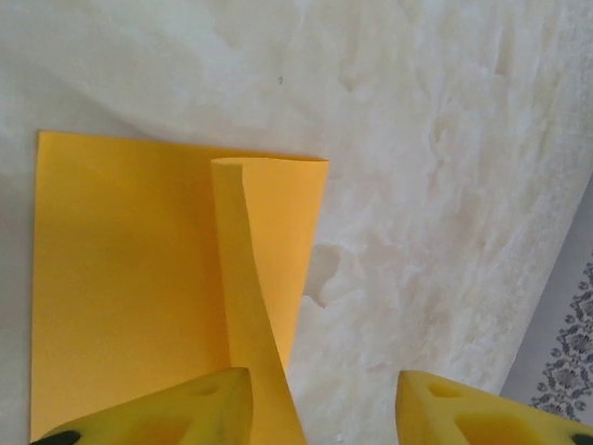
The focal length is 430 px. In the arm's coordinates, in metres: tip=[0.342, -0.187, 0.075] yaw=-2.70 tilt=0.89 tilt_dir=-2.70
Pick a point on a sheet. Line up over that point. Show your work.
Sheet: pixel (124, 285)
Spot straight below the gripper: (172, 294)
Error right in the image ≈ -0.012 m
Error up in the image ≈ 0.009 m
Image right, in the arm's axes = (cos(yaw), sin(yaw)) = (cos(-2.70), sin(-2.70)) = (-0.904, -0.427)
Image up, in the arm's axes = (-sin(yaw), cos(yaw)) = (0.427, -0.904)
Move = error right * image right + error up * image up = -0.012 * (-0.904, -0.427) + 0.009 * (0.427, -0.904) = (0.015, -0.003) m
Target = tip + move = (0.342, -0.187) + (0.015, -0.003) = (0.357, -0.190) m
Length of the move = sqrt(0.015^2 + (-0.003)^2) = 0.015 m
Lined up before the move (within 0.02 m)? 0.015 < 0.02, so yes
